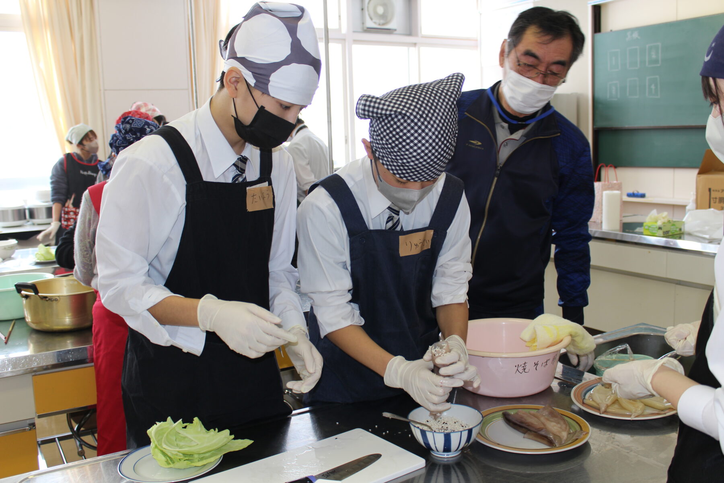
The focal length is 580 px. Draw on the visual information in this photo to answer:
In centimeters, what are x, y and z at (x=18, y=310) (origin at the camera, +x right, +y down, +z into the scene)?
(-150, 30, 254)

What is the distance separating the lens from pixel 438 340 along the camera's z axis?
1.71 m

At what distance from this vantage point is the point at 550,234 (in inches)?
88.3

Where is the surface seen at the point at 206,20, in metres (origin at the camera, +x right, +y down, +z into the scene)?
(-1.81, -2.56, 6.75)

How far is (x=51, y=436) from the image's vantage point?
2.42 meters

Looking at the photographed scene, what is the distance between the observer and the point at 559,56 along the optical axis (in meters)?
2.04

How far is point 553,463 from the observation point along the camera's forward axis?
1151 millimetres

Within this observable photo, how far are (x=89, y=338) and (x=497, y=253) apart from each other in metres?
1.63

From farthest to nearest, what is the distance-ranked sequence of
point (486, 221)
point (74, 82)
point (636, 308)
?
point (74, 82)
point (636, 308)
point (486, 221)

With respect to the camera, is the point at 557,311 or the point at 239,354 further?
the point at 557,311

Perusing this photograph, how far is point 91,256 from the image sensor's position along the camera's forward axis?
7.06 ft

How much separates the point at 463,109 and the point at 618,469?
1414 mm

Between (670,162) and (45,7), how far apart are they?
6.32m

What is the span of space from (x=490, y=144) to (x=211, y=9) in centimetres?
569

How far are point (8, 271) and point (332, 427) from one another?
267 cm

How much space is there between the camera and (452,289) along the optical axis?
1641mm

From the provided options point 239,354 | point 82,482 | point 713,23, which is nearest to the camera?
point 82,482

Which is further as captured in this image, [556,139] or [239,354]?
[556,139]

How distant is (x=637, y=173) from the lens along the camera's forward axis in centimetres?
560

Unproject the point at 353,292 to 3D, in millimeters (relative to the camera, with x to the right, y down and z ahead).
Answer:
(-22, 137, 1554)

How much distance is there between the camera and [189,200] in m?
1.41

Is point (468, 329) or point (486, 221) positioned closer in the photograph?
point (468, 329)

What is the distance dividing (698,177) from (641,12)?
2.35 meters
